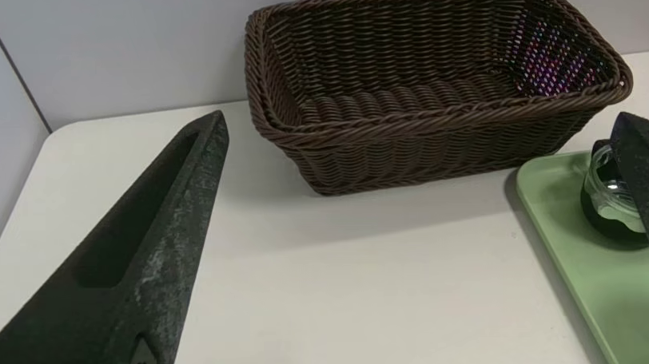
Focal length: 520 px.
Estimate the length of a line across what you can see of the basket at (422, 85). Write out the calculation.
Real size ≈ 29.2 cm
Opposite edges: (250, 106), (619, 57)
Apparent size = √((619 - 250)² + (106 - 57)²) = 372 px
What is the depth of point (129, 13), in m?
0.468
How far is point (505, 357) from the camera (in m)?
0.329
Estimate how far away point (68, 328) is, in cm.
6.7
